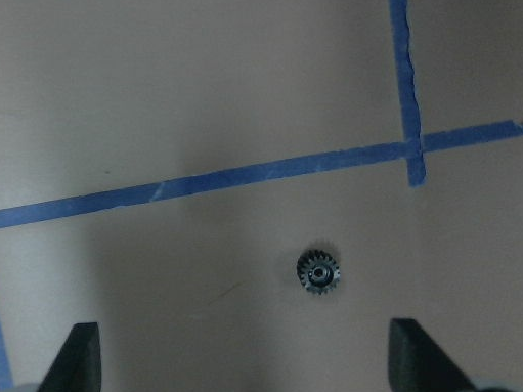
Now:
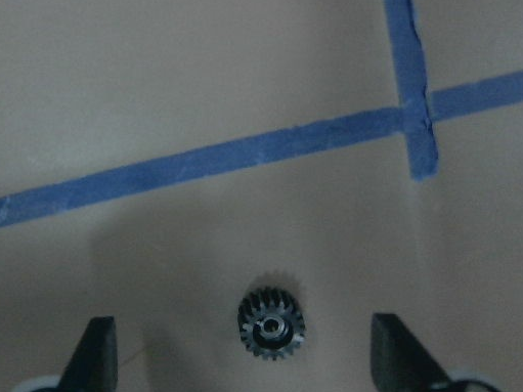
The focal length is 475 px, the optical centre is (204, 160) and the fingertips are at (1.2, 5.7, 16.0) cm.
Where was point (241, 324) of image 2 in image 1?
[300, 270]
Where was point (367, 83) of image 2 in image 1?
[385, 127]
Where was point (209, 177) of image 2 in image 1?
[286, 178]
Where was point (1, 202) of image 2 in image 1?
[157, 185]
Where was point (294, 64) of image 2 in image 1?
[341, 113]
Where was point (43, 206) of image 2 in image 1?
[183, 189]
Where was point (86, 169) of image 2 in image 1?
[211, 168]
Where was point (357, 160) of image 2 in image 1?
[377, 173]
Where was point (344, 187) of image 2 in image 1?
[368, 189]
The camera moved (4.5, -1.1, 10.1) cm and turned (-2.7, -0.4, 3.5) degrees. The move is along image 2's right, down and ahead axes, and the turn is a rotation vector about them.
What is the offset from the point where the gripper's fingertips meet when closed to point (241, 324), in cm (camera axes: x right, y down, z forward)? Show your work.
In image 1: (300, 270)
Lens distortion: small
Corrected for the turn = (300, 270) rotated by (2.7, 0.4, -3.5) degrees = (308, 241)
Shift in y = 241 - 324 = -83 px
Pixels from centre = 241 - 160 = 81 px
Depth = (focal length * move down - pixels from centre * move ahead) / shift = (475 * (-1.1) - 81 * 10.1) / (-83) = (-522.5 - 818.1) / (-83) = -1340.6 / (-83) = 16.2 cm
Right of the camera = (x - centre x) * depth / focal length = (241 - 204) * 16.2 / 475 = 1.3 cm
Down from the camera = (y - centre y) * depth / focal length = (324 - 160) * 16.2 / 475 = 5.6 cm
From the fingertips = (right, down, depth) - fingertips = (1.3, 5.6, 16.2) - (1.2, 5.7, 16.0) = (0.1, -0.1, 0.2) cm
Between the fingers? yes
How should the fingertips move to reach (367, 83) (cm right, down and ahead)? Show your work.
In image 1: (385, 127)
Lens distortion: small
Corrected for the turn = (385, 127) rotated by (2.7, 0.4, -3.5) degrees = (387, 93)
Shift in x = 387 - 367 = 20 px
Pixels from centre = 387 - 204 = 183 px
Depth = (focal length * move right - pixels from centre * move ahead) / shift = (475 * 4.5 - 183 * 10.1) / 20 = (2137.5 - 1848.3) / 20 = 289.2 / 20 = 14.5 cm
Right of the camera = (x - centre x) * depth / focal length = (367 - 204) * 14.5 / 475 = 5.0 cm
Down from the camera = (y - centre y) * depth / focal length = (83 - 160) * 14.5 / 475 = -2.4 cm
From the fingertips = (right, down, depth) - fingertips = (5.0, -2.4, 14.5) - (1.2, 5.7, 16.0) = (3.8, -8.1, -1.5) cm
Between the fingers? no
